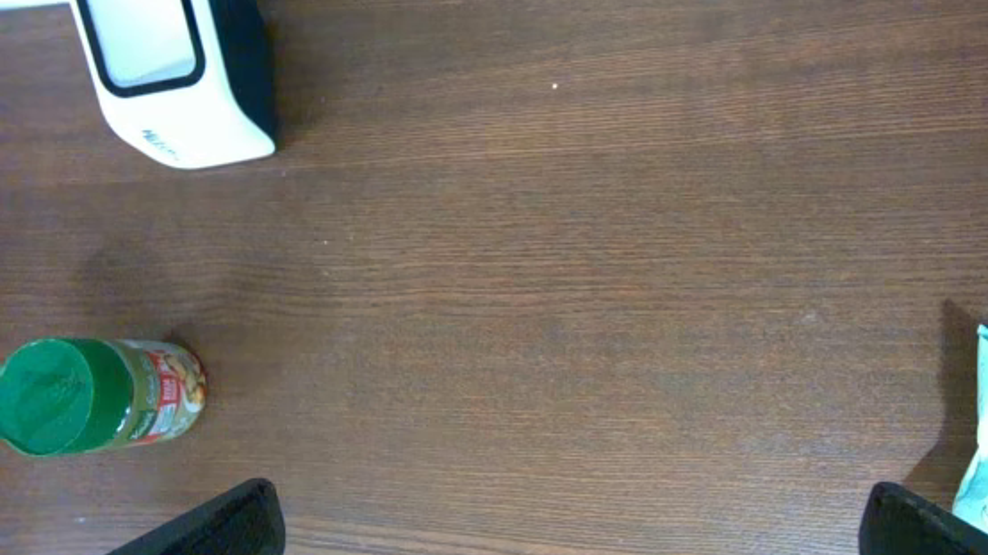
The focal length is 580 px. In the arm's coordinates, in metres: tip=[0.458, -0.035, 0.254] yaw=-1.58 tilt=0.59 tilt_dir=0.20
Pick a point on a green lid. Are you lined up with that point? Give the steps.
Green lid: pixel (65, 377)
Going straight down, the gripper lands at: (627, 423)
Error right in the picture: about -0.306 m
Error up in the picture: about 0.024 m
Picture right, in the arm's axes = (cos(yaw), sin(yaw)) = (cos(-1.58), sin(-1.58)) = (-0.009, -1.000)
Picture up, in the arm's axes = (-sin(yaw), cos(yaw)) = (1.000, -0.009)
Move = error right * picture right + error up * picture up = -0.306 * (-0.009, -1.000) + 0.024 * (1.000, -0.009) = (0.027, 0.306) m
New position = tip + move = (0.458, -0.035) + (0.027, 0.306) = (0.485, 0.271) m
Distance to move = sqrt(0.027^2 + 0.306^2) = 0.307 m
Lined up (within 0.02 m)? 0.307 >= 0.02, so no
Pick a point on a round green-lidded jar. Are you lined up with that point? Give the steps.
Round green-lidded jar: pixel (97, 395)
Going straight down, the gripper lands at: (627, 423)
Error right in the picture: about -0.285 m
Error up in the picture: about 0.014 m
Picture right, in the arm's axes = (cos(yaw), sin(yaw)) = (cos(-1.58), sin(-1.58)) = (-0.009, -1.000)
Picture up, in the arm's axes = (-sin(yaw), cos(yaw)) = (1.000, -0.009)
Move = error right * picture right + error up * picture up = -0.285 * (-0.009, -1.000) + 0.014 * (1.000, -0.009) = (0.017, 0.285) m
New position = tip + move = (0.458, -0.035) + (0.017, 0.285) = (0.475, 0.250) m
Distance to move = sqrt(0.017^2 + 0.285^2) = 0.286 m
Lined up (within 0.02 m)? 0.286 >= 0.02, so no
